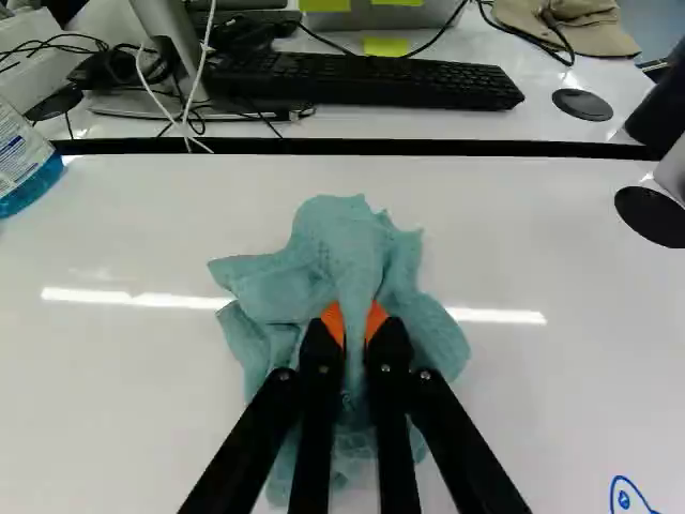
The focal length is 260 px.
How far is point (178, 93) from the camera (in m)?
0.345
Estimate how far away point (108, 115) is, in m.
0.367
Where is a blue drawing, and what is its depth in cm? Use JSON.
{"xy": [626, 500], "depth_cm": 15.5}
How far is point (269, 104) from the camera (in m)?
0.352
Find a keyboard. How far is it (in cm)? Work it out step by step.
Pixel: (270, 75)
Endpoints: (208, 73), (516, 87)
Apparent span = √((516 − 208)² + (87 − 73)²) = 308 px
True span ≈ 43.3 cm
Depth = focal length × true span / apparent span = 260 × 43.3 / 308 = 36.6 cm
